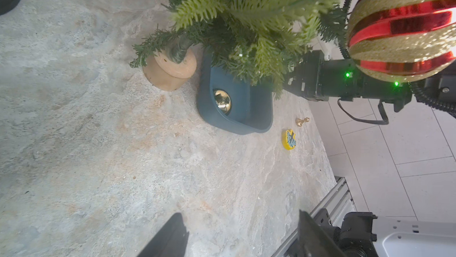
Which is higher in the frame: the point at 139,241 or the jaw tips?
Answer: the jaw tips
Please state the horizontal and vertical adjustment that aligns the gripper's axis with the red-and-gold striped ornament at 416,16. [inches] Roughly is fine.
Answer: right: 4 inches, up: 3 inches
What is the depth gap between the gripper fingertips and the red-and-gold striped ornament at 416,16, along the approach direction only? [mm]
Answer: 68 millimeters
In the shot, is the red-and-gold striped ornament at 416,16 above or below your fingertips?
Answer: above
